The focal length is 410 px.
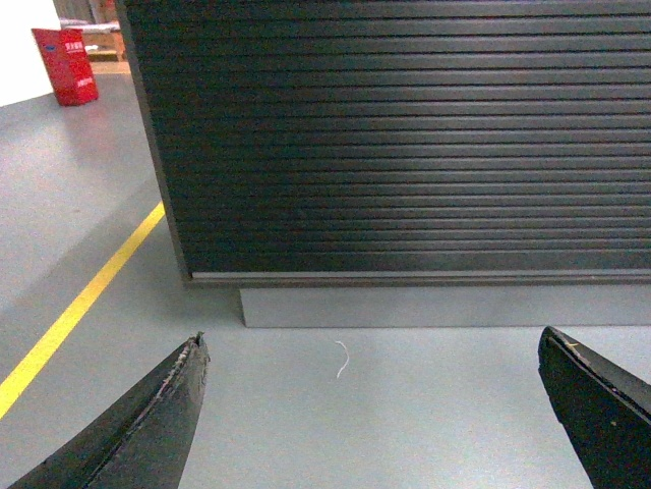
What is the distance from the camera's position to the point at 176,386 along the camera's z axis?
0.083 m

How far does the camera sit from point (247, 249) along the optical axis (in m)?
0.769

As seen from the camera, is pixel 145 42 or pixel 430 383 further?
pixel 430 383

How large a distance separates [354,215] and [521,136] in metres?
0.303

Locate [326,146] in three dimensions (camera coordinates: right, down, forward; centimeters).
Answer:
(-1.4, -17.6, 67.4)

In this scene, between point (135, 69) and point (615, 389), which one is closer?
point (615, 389)

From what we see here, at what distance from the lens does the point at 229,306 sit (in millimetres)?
979

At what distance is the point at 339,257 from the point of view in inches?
30.45

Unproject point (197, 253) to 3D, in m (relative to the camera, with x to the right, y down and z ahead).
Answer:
(-0.258, -0.001, 0.777)

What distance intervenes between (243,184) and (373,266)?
0.928 ft

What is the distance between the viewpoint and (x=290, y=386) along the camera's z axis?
0.780 m

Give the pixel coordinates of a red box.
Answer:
(67, 63)

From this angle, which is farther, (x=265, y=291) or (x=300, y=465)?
(x=265, y=291)

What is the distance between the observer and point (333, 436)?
696mm

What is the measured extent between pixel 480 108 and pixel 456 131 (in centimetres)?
5.0

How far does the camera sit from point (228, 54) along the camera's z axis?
24.03 inches

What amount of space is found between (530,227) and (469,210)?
0.396 ft

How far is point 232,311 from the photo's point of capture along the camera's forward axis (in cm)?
96.2
